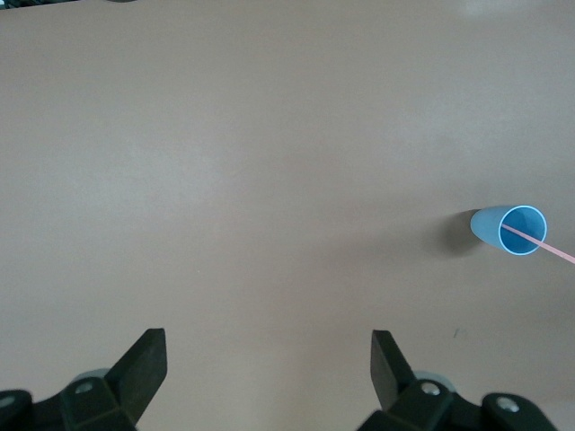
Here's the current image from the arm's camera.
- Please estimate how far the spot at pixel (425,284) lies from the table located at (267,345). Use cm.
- 31.6 cm
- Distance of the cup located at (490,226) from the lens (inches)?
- 22.3 in
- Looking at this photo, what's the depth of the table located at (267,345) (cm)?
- 64.8 cm
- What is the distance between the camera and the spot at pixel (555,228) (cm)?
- 64.5 cm
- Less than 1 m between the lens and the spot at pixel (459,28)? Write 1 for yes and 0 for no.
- 1
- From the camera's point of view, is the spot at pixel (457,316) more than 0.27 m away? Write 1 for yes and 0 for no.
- 1
